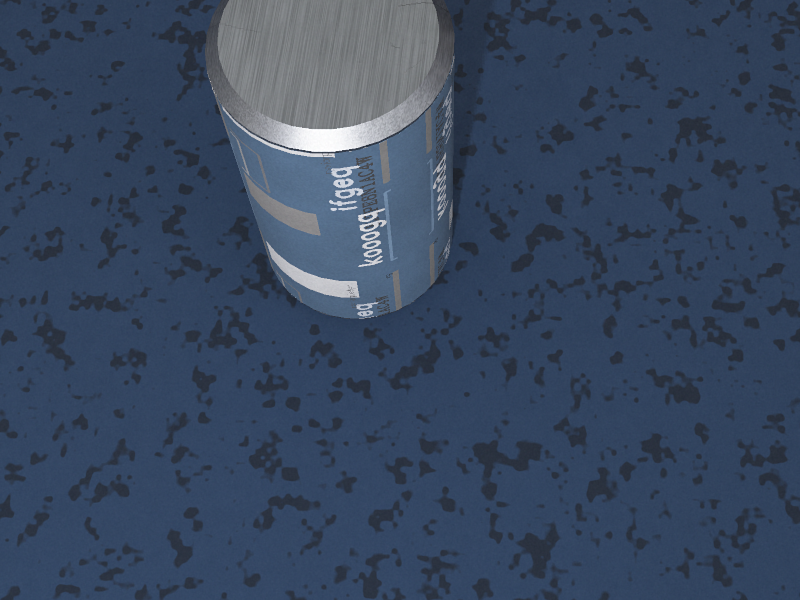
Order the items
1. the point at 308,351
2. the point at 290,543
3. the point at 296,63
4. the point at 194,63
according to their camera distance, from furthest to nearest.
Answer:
the point at 194,63 > the point at 308,351 > the point at 290,543 > the point at 296,63

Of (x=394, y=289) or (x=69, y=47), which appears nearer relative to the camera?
(x=394, y=289)

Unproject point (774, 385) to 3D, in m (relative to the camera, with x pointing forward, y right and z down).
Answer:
(0.389, 0.125, 0.029)

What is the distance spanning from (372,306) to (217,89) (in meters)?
0.112

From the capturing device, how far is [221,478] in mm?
384

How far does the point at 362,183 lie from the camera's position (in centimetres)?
31.2

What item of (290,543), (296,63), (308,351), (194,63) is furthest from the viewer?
(194,63)

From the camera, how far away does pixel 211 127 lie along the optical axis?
0.436 m

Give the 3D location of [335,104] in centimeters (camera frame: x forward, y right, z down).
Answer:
(29.5, -1.6, -5.0)

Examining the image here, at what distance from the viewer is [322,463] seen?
0.384m

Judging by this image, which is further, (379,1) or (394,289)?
(394,289)

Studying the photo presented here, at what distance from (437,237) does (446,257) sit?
0.095 ft

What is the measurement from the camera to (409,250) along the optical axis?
36.2cm

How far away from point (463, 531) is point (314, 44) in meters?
0.164

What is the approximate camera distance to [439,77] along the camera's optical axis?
30.0cm

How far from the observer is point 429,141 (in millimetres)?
314

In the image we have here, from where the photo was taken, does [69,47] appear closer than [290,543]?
No

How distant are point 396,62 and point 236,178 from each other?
14.2 centimetres

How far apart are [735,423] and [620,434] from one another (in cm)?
3.8

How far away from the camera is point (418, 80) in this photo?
0.297 metres

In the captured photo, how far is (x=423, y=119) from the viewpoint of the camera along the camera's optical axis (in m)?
0.301

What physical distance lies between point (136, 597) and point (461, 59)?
22.7 cm

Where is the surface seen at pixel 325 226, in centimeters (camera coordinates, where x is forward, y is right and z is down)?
(33.4, -2.1, -2.1)
